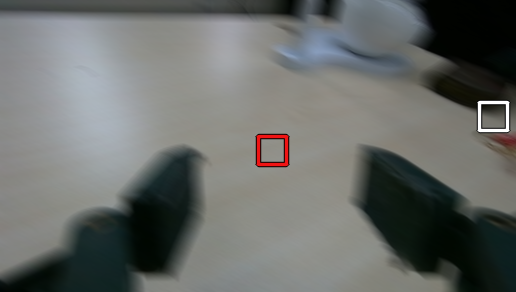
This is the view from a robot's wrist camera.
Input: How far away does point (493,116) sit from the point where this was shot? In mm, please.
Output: About 333 millimeters from the camera.
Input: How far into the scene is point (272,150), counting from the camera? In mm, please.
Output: Depth: 212 millimeters.
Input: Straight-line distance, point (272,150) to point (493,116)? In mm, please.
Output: About 315 millimeters.
